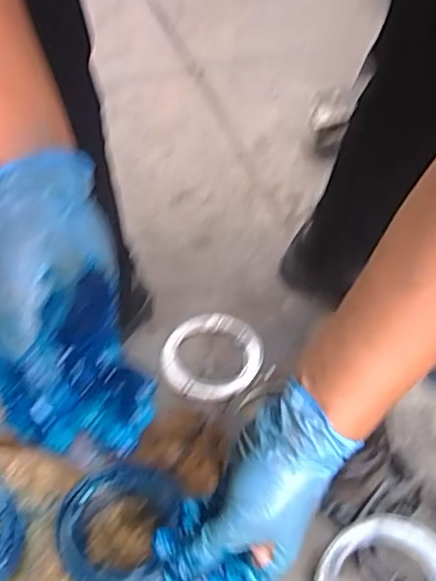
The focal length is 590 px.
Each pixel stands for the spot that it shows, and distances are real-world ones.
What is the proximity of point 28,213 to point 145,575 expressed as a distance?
40.5 cm

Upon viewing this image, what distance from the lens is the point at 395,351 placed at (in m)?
0.340

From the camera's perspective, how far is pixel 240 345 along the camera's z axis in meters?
0.778

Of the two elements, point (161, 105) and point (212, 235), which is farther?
point (161, 105)

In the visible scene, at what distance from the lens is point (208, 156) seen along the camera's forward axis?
1050mm

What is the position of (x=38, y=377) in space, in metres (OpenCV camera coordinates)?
(-0.087, 0.042, 0.277)

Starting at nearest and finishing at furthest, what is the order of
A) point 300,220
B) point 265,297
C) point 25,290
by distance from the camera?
point 25,290, point 265,297, point 300,220

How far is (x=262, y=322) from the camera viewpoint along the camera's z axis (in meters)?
0.820

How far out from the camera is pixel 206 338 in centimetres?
78.4

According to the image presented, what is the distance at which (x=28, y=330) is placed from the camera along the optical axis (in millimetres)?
274

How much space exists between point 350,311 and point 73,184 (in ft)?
0.596

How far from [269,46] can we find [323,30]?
16.5cm

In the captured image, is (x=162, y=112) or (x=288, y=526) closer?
(x=288, y=526)

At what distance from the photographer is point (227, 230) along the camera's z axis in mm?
928

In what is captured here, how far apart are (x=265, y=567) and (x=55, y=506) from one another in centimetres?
33.8

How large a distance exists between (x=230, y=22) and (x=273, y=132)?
1.373 ft

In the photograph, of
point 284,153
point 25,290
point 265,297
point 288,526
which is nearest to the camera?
point 25,290

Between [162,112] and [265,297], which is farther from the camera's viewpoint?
[162,112]

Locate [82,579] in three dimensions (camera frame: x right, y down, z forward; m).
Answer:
(-0.132, 0.282, 0.541)

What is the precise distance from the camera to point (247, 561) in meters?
0.374

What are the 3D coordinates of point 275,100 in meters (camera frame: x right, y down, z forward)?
(0.101, -0.343, 1.156)

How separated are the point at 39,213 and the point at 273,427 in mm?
190

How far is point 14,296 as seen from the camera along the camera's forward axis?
27.6 cm
